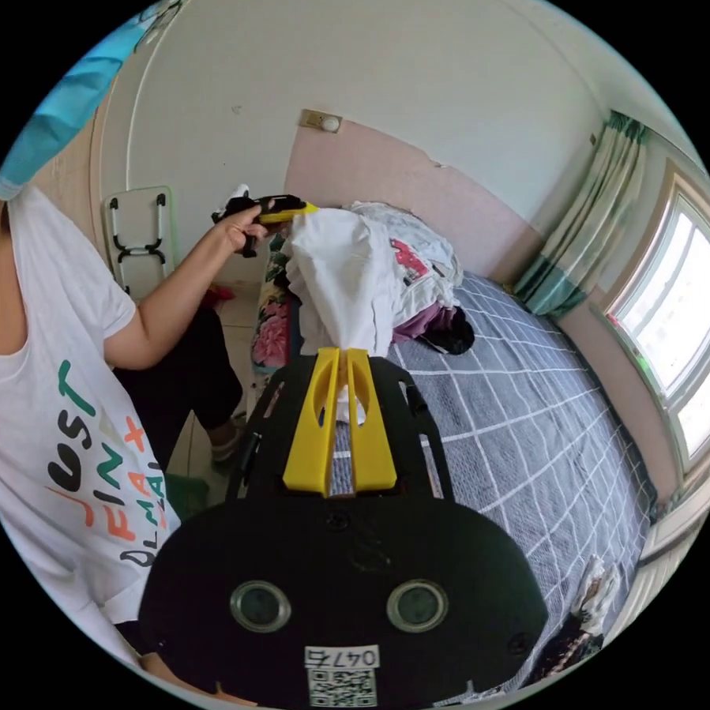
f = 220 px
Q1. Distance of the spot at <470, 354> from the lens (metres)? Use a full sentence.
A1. From the viewpoint of this photo, the spot at <470, 354> is 0.767 m away.

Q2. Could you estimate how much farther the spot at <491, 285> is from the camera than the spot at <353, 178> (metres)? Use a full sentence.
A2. The extra depth of the spot at <491, 285> over the spot at <353, 178> is 0.520 m.

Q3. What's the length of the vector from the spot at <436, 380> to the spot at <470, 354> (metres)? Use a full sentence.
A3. The distance from the spot at <436, 380> to the spot at <470, 354> is 0.253 m.

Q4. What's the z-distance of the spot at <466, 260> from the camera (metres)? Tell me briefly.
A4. The spot at <466, 260> is at a depth of 1.466 m.

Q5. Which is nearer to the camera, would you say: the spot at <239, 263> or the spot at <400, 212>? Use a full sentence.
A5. In this photo, of the spot at <239, 263> and the spot at <400, 212>, the one closer to the camera is the spot at <400, 212>.

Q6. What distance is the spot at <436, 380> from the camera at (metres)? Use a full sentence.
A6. Measured from the camera, the spot at <436, 380> is 0.623 m away.

